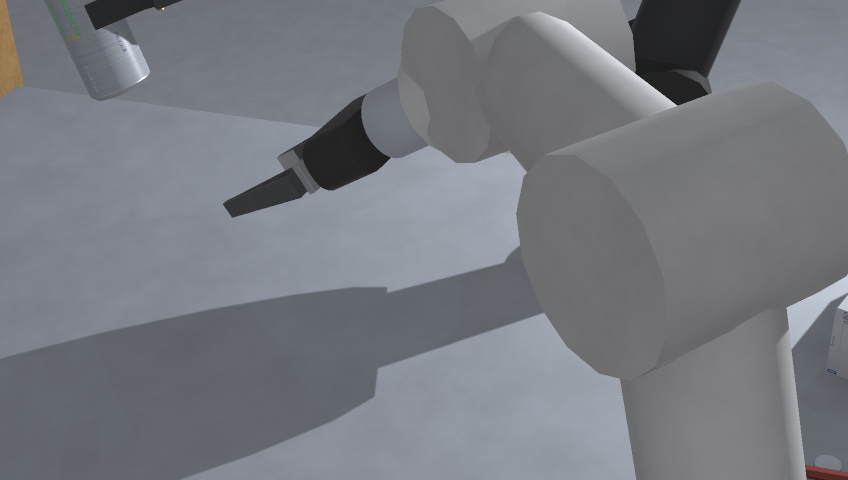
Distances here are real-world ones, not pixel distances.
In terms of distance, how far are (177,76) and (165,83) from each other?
0.04 m

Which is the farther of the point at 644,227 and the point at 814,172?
the point at 814,172

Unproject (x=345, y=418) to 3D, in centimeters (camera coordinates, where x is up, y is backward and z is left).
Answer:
(-13.5, -103.7, 5.9)

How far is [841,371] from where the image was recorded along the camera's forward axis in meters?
1.05

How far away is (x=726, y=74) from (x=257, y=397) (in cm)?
243.0

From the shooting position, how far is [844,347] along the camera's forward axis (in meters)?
1.04

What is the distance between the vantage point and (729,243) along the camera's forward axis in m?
0.56

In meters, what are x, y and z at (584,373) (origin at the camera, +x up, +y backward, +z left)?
(-0.104, -1.072, -0.125)

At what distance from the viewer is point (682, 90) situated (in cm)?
106.3

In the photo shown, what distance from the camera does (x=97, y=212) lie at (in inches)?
50.82

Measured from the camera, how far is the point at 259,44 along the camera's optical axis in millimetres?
3493

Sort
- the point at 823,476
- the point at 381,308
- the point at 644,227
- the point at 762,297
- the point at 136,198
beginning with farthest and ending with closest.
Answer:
the point at 136,198 → the point at 381,308 → the point at 823,476 → the point at 762,297 → the point at 644,227

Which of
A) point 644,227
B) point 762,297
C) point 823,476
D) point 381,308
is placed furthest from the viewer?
point 381,308

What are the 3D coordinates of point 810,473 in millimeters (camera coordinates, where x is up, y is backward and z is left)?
(-164, -963, -271)

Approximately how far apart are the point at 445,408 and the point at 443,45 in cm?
31.6

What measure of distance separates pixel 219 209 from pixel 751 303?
0.79 meters

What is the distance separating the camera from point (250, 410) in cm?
104.8

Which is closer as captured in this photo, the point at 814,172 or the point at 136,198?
the point at 814,172

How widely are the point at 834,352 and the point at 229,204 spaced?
1.554 feet

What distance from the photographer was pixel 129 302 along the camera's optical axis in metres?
1.17

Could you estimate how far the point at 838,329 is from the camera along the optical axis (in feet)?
3.41

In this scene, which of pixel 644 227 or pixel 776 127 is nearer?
pixel 644 227

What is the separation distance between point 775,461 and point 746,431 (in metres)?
0.02
